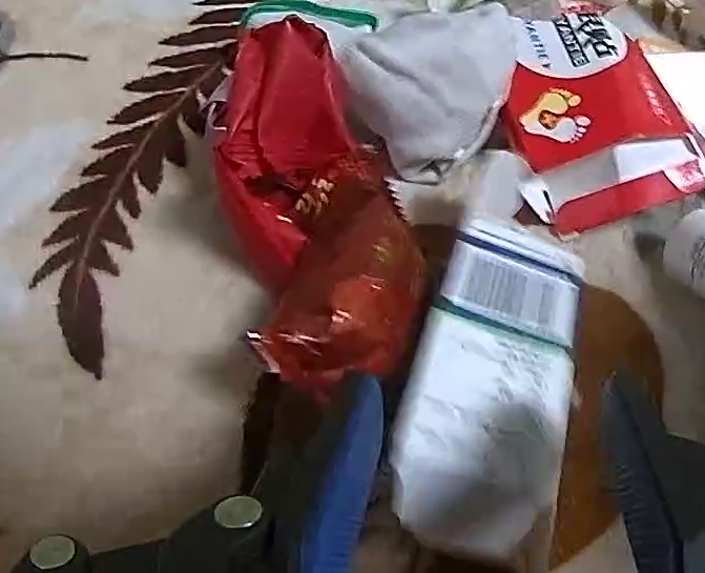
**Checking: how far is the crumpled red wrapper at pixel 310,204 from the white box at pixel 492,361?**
6.9 centimeters

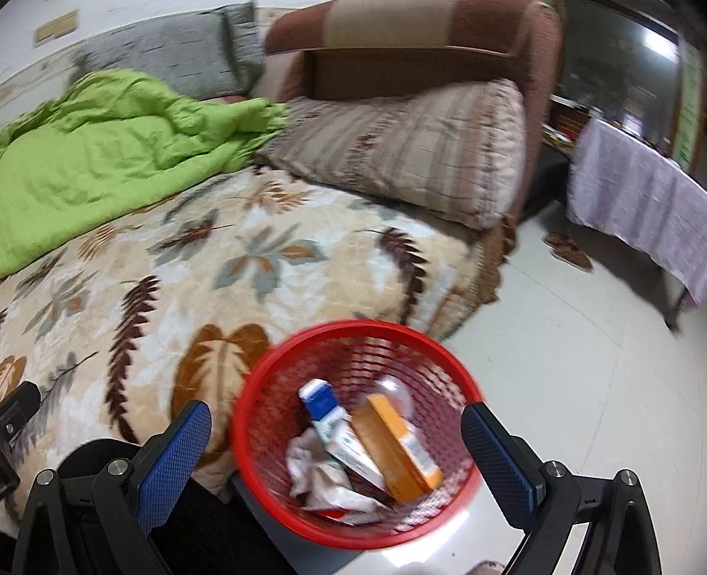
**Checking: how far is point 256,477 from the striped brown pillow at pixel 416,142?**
53.0 centimeters

